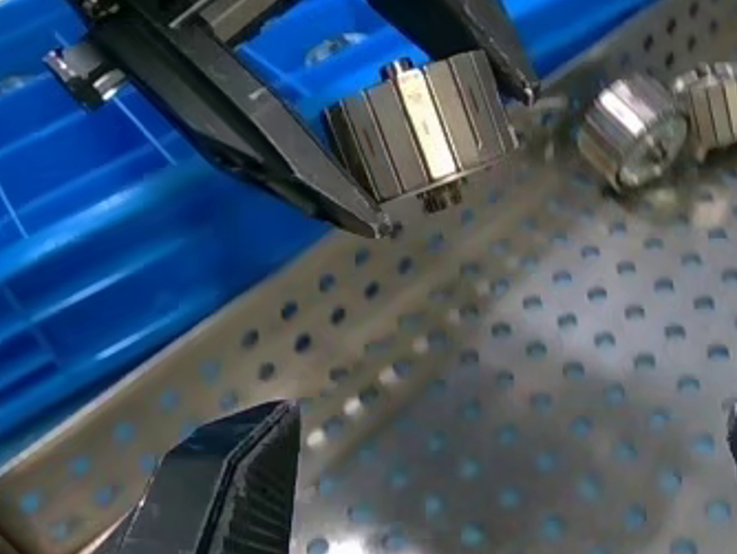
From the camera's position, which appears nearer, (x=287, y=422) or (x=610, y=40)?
(x=287, y=422)

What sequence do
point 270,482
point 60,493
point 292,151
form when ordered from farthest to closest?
point 60,493 > point 292,151 > point 270,482

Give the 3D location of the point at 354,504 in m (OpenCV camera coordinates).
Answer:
(-0.004, 0.063, 0.237)

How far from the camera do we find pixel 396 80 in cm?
17.6

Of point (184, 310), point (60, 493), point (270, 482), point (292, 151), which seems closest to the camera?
point (270, 482)

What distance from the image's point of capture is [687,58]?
0.35 meters

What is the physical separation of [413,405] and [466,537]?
49 mm

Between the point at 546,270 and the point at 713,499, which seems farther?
the point at 546,270

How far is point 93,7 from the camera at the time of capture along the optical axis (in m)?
0.20

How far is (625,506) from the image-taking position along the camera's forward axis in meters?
0.22

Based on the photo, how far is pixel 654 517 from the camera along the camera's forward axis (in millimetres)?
213

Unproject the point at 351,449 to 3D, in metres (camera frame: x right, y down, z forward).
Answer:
(-0.004, 0.051, 0.253)

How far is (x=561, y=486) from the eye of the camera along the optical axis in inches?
8.90

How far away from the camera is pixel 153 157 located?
1.161 ft

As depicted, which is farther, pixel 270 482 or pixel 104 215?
pixel 104 215

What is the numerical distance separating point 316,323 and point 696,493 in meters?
0.12

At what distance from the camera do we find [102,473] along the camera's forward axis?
0.795 feet

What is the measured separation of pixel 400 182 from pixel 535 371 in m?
0.10

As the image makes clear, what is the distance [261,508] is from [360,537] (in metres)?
0.15

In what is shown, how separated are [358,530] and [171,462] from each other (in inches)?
6.19

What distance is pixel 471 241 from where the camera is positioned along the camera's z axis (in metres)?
0.31

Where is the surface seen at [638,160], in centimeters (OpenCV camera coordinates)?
(9.2, -3.9, 29.6)
